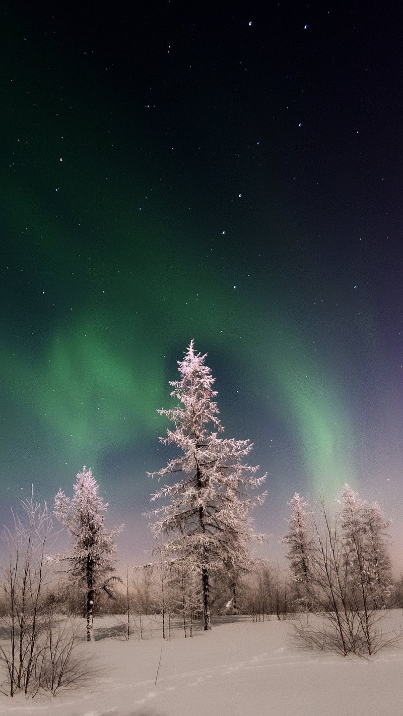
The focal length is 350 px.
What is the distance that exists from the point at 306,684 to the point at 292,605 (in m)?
22.1

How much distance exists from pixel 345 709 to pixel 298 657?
4381 millimetres

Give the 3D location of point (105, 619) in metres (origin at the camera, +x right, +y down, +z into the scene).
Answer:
(-6.72, 18.18, 24.27)

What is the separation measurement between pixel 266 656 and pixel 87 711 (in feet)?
17.9

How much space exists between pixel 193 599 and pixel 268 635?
12.6ft

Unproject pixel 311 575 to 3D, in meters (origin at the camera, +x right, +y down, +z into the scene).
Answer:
(3.35, 6.61, 10.62)

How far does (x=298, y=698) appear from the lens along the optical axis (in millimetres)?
6109

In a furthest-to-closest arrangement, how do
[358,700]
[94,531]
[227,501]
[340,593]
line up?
[94,531] > [227,501] > [340,593] > [358,700]

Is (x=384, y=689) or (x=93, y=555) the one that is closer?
(x=384, y=689)

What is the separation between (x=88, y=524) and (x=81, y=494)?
61.8 inches

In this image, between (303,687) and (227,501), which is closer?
(303,687)

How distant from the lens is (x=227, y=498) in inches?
631

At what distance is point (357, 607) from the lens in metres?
8.80

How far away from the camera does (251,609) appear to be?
22625mm

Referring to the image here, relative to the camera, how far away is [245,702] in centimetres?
617

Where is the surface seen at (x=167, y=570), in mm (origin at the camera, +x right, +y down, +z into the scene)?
(-1414, 8828, 14492)

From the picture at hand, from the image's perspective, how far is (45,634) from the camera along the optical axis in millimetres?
11703

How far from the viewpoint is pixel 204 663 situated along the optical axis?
372 inches

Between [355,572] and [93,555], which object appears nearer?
[355,572]

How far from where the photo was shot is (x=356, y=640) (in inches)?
351

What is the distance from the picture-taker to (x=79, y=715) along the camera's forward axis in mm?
6137

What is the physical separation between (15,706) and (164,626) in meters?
14.8

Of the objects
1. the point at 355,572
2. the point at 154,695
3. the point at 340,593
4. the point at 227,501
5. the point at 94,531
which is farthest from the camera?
the point at 94,531
